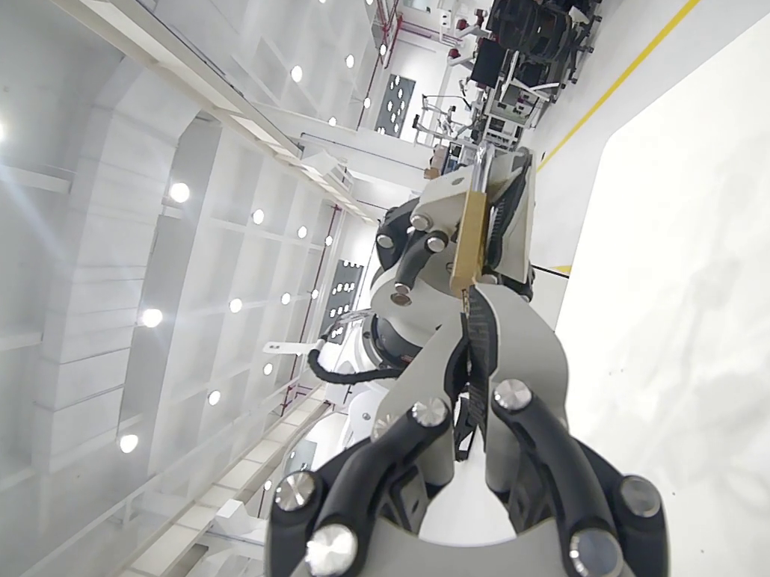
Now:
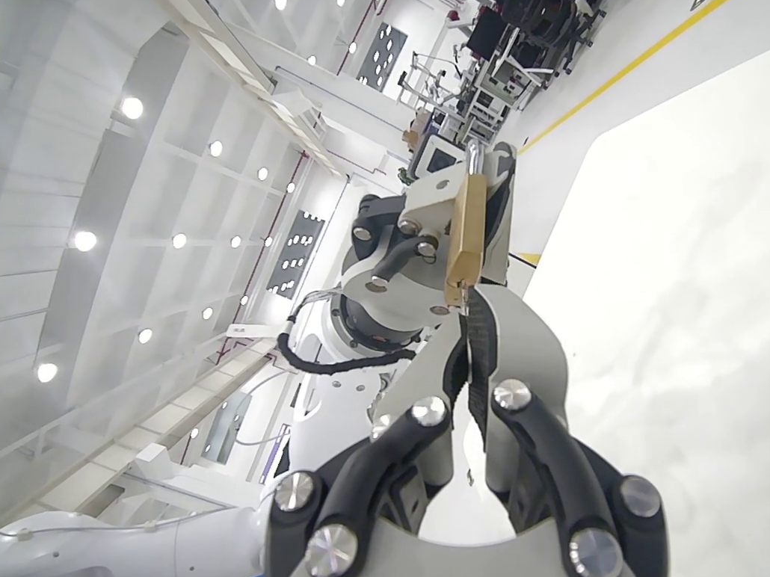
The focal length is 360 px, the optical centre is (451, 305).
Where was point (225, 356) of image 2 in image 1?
[288, 408]
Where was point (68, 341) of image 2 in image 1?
[145, 412]
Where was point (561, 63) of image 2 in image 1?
[565, 75]
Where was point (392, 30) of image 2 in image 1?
[400, 79]
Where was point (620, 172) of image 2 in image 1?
[636, 166]
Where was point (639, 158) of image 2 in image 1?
[653, 148]
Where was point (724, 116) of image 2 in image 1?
[732, 88]
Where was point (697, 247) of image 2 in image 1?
[729, 228]
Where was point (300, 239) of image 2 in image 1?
[343, 287]
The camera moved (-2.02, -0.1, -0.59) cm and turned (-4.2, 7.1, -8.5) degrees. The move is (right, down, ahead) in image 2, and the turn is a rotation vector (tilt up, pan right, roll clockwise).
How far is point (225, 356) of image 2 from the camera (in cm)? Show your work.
Match in image 1: (288, 408)
Lens distortion: too large to triangulate
Depth by eye ≈ 631.8 cm
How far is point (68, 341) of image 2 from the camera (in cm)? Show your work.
Match in image 1: (145, 412)
Lens distortion: too large to triangulate
Depth by eye ≈ 350.4 cm
